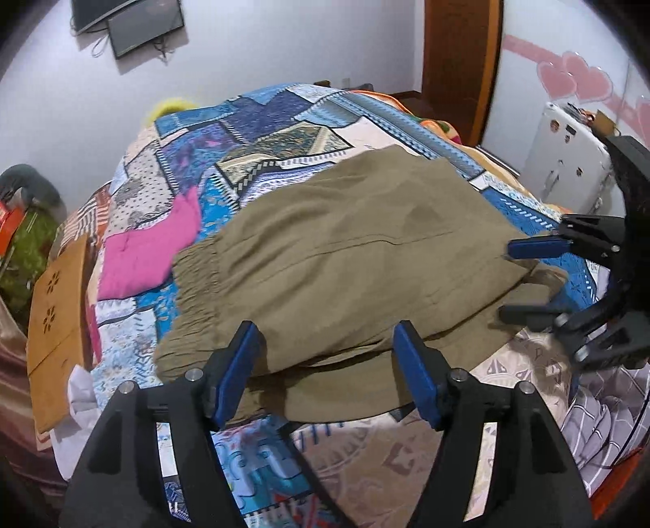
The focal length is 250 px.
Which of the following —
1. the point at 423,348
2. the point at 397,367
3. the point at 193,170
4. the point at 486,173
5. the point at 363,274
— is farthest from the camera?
the point at 193,170

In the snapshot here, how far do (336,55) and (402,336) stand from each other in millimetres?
1894

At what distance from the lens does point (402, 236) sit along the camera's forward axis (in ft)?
0.619

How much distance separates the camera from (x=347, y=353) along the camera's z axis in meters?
0.132

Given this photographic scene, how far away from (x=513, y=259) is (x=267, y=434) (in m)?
0.235

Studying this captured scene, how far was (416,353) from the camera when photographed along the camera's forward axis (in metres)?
0.087

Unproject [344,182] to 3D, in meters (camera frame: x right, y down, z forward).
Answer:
(0.021, -0.091, 0.274)

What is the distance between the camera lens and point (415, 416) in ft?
0.380

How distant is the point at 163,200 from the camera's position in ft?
1.510

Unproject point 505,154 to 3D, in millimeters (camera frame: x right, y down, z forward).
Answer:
(1008, -599, 1035)

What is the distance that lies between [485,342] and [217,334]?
0.176 meters

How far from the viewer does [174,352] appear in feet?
0.432

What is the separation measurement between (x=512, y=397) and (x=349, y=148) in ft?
1.439

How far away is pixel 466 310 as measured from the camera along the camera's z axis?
14.6 cm

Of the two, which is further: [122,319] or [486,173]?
[486,173]

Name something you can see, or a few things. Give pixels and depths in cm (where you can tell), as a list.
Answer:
- patchwork bedspread (260,134)
- pink garment (150,248): 35.7 cm
- olive pants (345,260): 16.1 cm
- tan board (57,321)

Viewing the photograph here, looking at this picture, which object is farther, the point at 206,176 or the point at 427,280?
the point at 206,176

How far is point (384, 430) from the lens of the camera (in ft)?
0.379
